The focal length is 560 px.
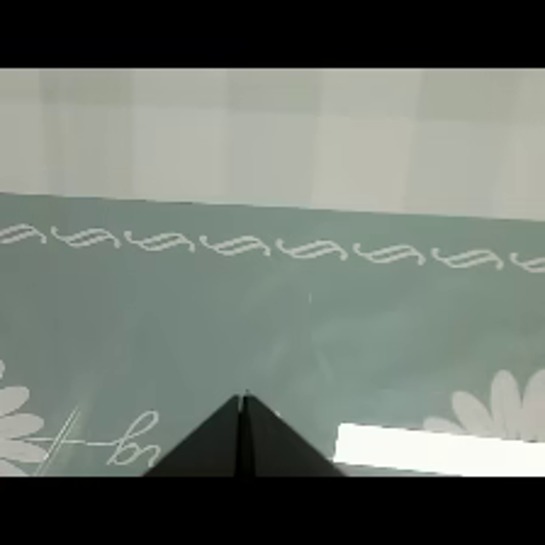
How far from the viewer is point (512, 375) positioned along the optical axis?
30.0cm

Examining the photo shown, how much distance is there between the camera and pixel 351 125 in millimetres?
260

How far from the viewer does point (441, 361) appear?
0.983 ft

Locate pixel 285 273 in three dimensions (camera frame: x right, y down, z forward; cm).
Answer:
(2.6, -1.5, 29.0)

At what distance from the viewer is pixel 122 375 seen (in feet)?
1.043

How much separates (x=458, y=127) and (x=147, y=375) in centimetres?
20.5

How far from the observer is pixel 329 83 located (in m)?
0.254

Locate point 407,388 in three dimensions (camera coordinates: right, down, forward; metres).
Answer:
(0.094, 0.047, 0.306)

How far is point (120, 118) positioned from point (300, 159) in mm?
88

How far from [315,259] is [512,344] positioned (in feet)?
0.372

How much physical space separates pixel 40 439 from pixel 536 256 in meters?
0.292

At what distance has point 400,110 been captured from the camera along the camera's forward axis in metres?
0.255

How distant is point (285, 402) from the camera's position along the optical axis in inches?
12.44

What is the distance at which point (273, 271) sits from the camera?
29.0cm

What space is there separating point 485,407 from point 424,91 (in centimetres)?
17.1

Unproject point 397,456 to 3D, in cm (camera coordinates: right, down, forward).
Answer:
(9.3, 8.9, 32.3)

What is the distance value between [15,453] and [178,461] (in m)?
0.241

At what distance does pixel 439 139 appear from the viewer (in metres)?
0.259
